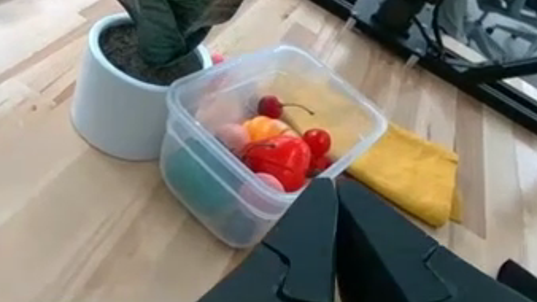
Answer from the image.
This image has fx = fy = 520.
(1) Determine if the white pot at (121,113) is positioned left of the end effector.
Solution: Yes
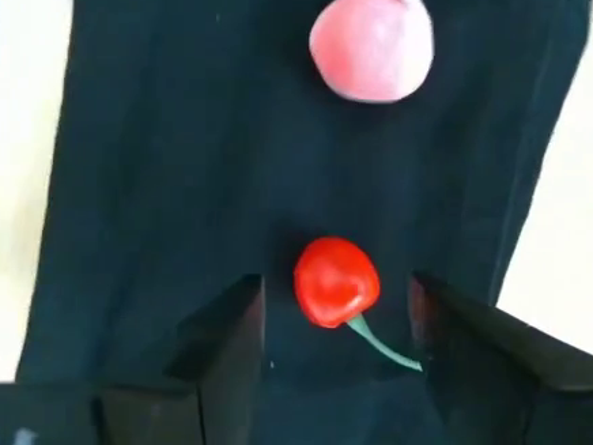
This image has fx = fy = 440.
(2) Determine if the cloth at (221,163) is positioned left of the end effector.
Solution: Yes
